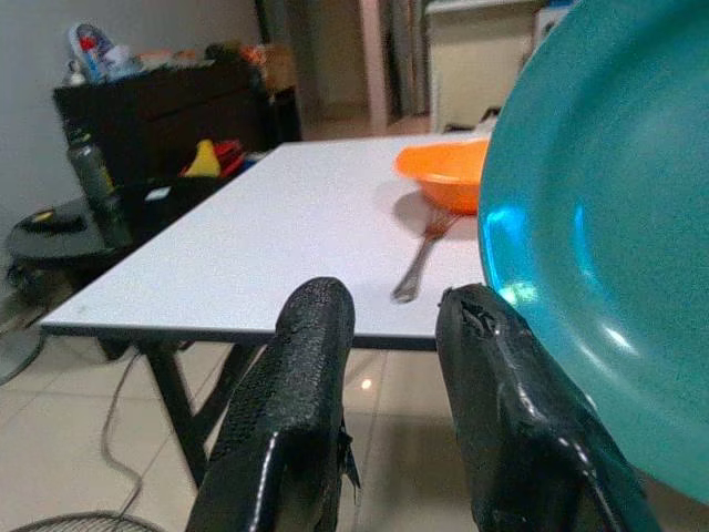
What is the depth value of the fork (cm)? Answer in JSON. Answer: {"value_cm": 47.8}
For this image, determine the depth of the spot at x=401, y=282. Use cm. Answer in JSON. Answer: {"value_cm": 43.8}
